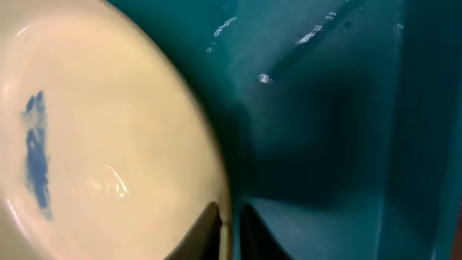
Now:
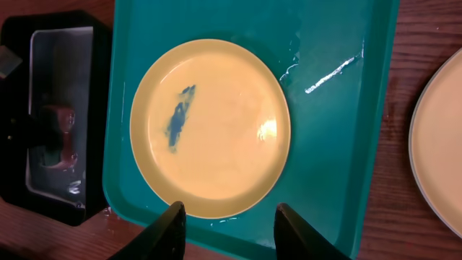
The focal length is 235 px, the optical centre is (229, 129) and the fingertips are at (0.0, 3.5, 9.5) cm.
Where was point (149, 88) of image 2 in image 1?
out of view
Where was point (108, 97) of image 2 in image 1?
out of view
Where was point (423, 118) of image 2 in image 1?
out of view
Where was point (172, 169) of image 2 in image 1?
[56, 245]
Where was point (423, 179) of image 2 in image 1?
out of view
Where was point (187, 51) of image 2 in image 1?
out of view
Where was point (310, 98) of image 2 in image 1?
[274, 96]
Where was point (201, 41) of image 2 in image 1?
out of view
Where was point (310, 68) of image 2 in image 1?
[263, 22]
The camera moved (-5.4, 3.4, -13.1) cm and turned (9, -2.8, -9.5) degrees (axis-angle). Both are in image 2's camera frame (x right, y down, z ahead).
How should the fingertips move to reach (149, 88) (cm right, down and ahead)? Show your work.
Same point in image 1: out of view, so can't triangulate
Depth by eye ~ 27.7 cm
Right of the camera = (x - centre x) * depth / focal length = (149 - 229) * 27.7 / 235 = -9.4 cm
Down from the camera = (y - centre y) * depth / focal length = (88 - 129) * 27.7 / 235 = -4.8 cm
Offset = (right, down, depth) - fingertips = (-9.4, -4.8, 27.7) - (0.0, 3.5, 9.5) = (-9.4, -8.3, 18.2) cm
Would closing now pinch that exact spot? no
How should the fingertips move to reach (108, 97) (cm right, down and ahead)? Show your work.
Same point in image 1: out of view, so can't triangulate
Depth by eye ~ 30.1 cm
Right of the camera = (x - centre x) * depth / focal length = (108 - 229) * 30.1 / 235 = -15.5 cm
Down from the camera = (y - centre y) * depth / focal length = (97 - 129) * 30.1 / 235 = -4.1 cm
Offset = (right, down, depth) - fingertips = (-15.5, -4.1, 30.1) - (0.0, 3.5, 9.5) = (-15.5, -7.6, 20.6) cm
Would closing now pinch that exact spot? no
